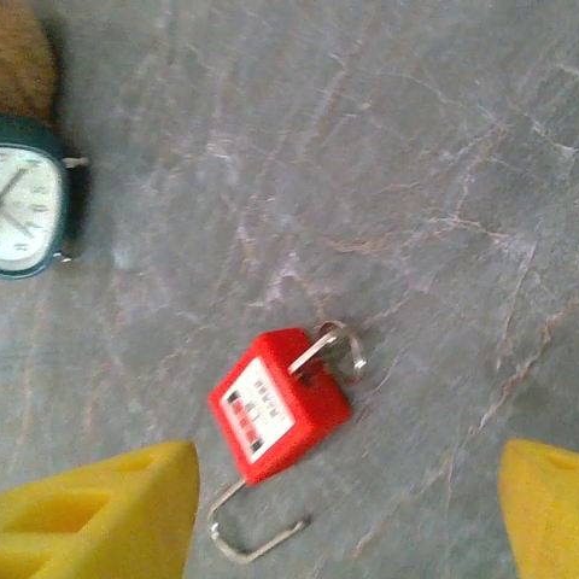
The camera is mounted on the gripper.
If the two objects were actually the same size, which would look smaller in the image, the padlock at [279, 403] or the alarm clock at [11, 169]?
the alarm clock
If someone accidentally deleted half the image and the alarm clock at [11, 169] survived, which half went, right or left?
right
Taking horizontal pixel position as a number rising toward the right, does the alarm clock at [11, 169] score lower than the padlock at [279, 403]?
yes
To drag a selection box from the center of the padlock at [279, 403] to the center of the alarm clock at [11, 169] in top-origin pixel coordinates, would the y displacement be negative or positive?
negative
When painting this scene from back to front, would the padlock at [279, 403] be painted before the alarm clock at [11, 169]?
no
